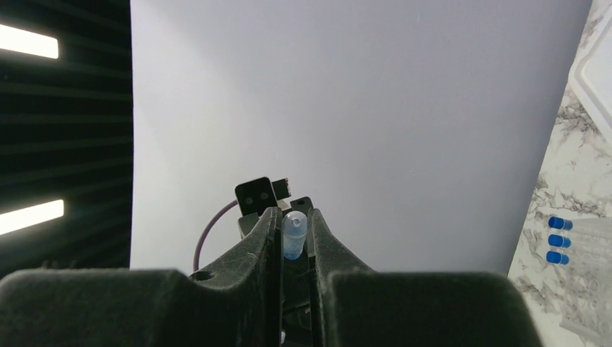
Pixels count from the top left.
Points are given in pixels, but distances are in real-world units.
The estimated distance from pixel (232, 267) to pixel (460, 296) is 6 cm.
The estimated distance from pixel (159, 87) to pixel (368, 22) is 50 cm.
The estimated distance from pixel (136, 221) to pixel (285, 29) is 64 cm.
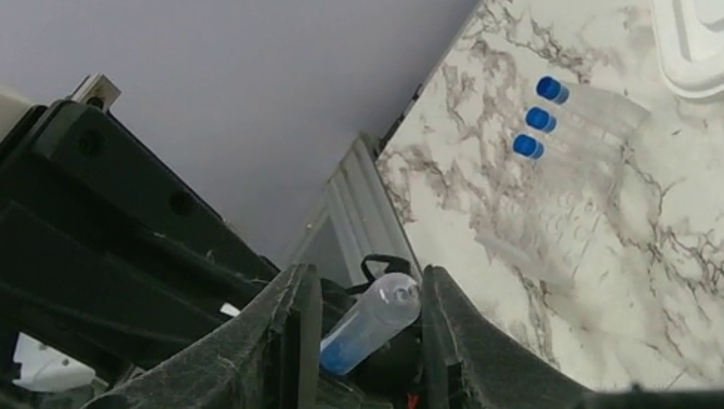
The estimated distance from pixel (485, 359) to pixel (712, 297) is 32 cm.
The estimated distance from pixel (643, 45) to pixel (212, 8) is 39 cm.
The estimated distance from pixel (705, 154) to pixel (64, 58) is 55 cm.
